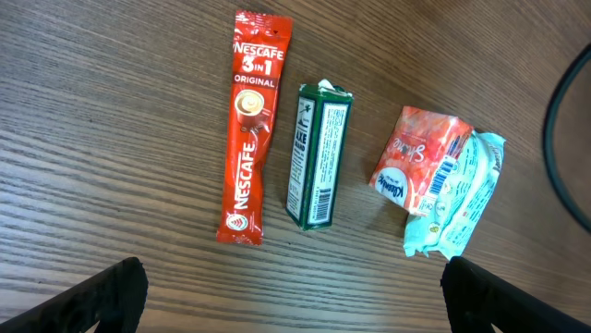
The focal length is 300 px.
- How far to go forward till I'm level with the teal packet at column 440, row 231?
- approx. 14.0 centimetres
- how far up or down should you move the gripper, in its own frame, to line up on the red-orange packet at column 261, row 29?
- up by 6.8 centimetres
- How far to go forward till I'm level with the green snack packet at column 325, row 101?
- approx. 10.9 centimetres
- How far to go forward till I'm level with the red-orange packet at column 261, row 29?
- approx. 12.5 centimetres
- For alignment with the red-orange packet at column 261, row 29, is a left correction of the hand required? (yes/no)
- yes
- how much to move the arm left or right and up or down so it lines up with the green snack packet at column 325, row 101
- right by 1.8 centimetres and up by 2.8 centimetres
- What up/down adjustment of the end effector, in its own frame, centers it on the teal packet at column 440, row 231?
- down by 9.4 centimetres
